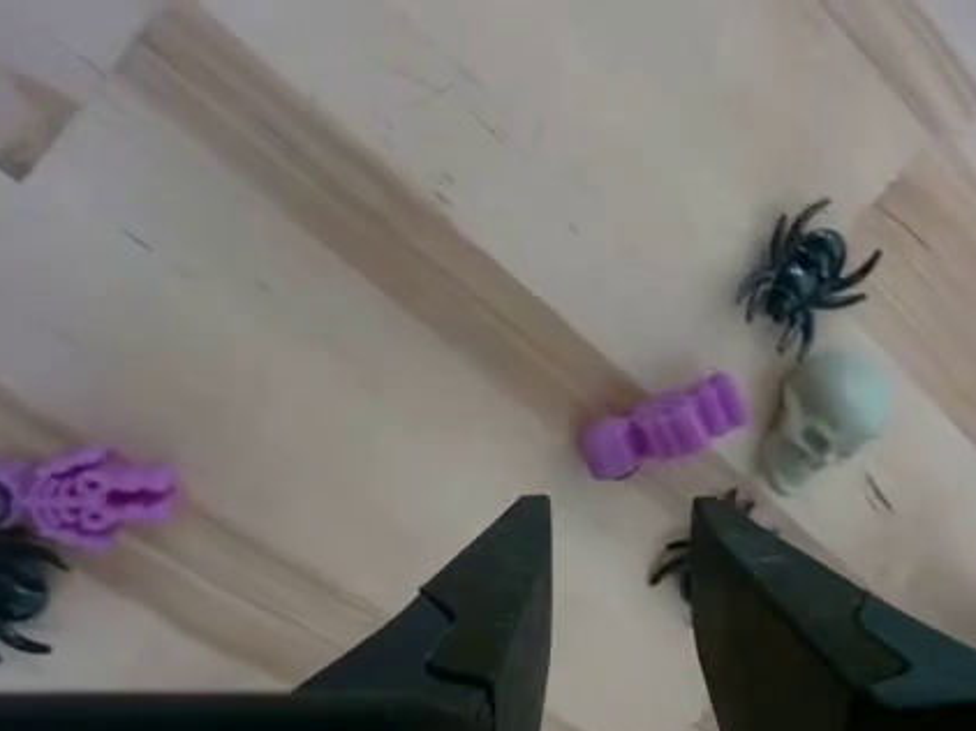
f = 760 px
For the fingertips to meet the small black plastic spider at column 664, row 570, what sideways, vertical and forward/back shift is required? Right: 1.3 cm; down: 3.9 cm; forward: 5.5 cm.
